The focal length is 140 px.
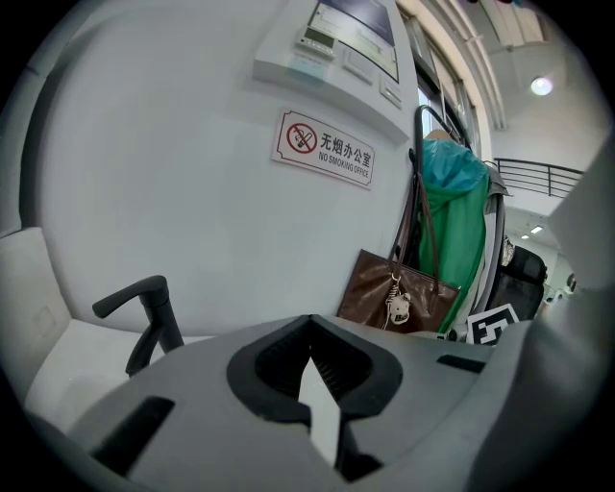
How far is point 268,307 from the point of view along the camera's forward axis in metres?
0.312

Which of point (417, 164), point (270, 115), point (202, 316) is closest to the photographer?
point (270, 115)

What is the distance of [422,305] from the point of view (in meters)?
0.317

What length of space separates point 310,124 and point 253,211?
0.215m

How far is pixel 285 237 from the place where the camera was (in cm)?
29.0

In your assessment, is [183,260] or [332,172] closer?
[183,260]

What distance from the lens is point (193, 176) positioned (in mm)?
194

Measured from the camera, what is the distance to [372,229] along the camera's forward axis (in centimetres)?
37.8

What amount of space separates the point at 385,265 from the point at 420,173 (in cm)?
29.0

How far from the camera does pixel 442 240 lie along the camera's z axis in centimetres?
38.4

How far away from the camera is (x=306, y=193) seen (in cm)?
28.4

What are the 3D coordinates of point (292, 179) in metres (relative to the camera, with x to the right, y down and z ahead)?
(-0.029, -0.130, 0.266)

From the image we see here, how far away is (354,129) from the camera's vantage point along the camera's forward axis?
0.284 metres

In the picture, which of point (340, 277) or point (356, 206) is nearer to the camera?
point (356, 206)

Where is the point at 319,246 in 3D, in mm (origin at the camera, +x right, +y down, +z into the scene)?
(27, 1, 326)

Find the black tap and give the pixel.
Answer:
(160, 312)

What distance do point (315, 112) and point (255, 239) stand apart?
294mm

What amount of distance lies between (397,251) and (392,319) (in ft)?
0.628
